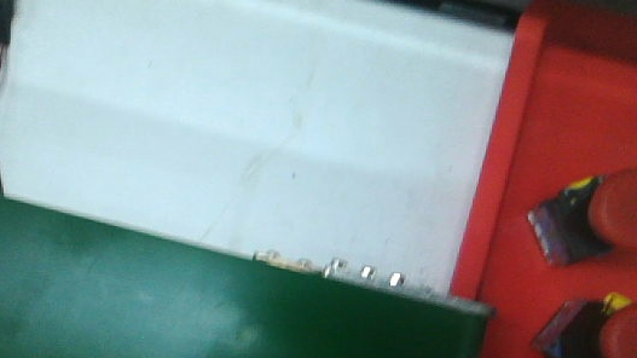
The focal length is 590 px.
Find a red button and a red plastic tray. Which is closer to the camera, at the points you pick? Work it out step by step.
Red button: at (614, 202), depth: about 26.4 cm
Red plastic tray: at (566, 123), depth: about 34.2 cm
Depths: 26.4 < 34.2
Closer: red button
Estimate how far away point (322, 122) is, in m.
0.350
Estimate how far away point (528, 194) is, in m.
0.339
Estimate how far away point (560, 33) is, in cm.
33.4
